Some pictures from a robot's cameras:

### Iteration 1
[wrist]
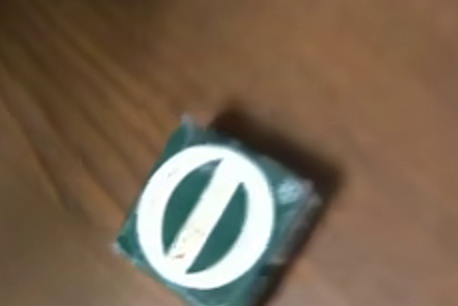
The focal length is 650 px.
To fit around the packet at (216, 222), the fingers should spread 0.07 m.

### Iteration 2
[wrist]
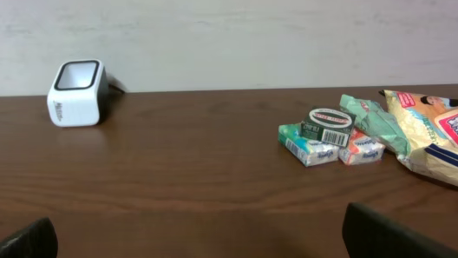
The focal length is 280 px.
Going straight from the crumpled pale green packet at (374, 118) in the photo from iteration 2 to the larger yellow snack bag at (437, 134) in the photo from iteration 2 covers 0.08 m.
